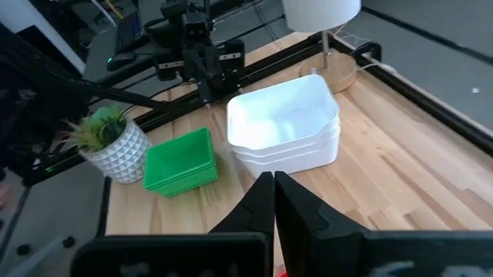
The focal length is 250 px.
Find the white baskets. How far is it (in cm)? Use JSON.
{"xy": [285, 126], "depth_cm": 56.0}
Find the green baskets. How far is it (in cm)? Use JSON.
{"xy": [181, 161], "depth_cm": 60.1}
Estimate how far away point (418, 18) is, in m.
2.253
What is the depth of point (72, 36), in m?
3.074
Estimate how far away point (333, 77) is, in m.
0.620
